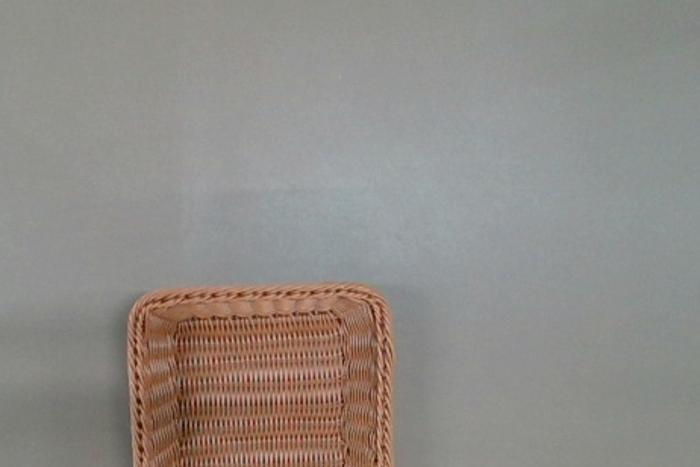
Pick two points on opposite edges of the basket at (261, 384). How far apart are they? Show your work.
True size ≈ 24.0 cm
Edge pixels: (135, 466), (391, 458)
Apparent size = √((391 − 135)² + (466 − 458)²) = 256 px
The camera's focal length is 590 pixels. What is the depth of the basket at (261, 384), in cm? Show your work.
Distance = focal length × true size / apparent size = 590 × 24.0 / 256 = 55.3 cm
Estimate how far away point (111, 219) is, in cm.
59.3
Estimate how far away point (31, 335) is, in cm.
60.0
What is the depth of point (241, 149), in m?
0.59
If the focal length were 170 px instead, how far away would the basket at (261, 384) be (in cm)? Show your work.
Distance = focal length × true size / apparent size = 170 × 24.0 / 256 = 15.9 cm
